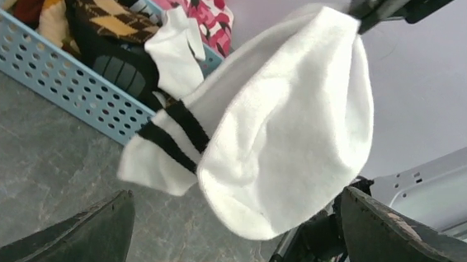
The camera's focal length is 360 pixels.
Given the gripper's current pointing direction, how far ahead of the fingertips is the blue basket at 50,75?
=> approximately 23.2 cm
sideways move needed to align with the blue basket at 50,75?
=> left: 20.6 cm
